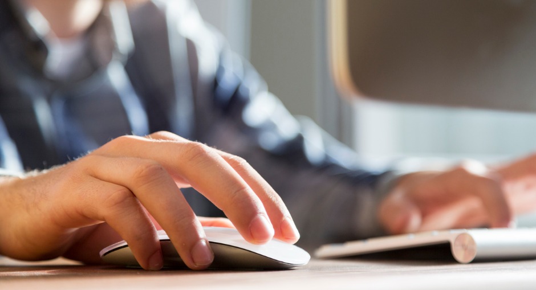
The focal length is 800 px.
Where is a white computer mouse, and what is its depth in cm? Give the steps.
Pixel: (223, 252)
Opposite edges: (100, 252), (310, 256)
Span in pixels = √((310 − 100)² + (256 − 252)²) = 210 px
Actual span ≈ 11.0 cm
Distance = focal length × actual span / span in pixels = 800 × 11.0 / 210 = 41.9 cm
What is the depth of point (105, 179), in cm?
44.7
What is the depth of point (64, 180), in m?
0.464
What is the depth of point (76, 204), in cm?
45.0
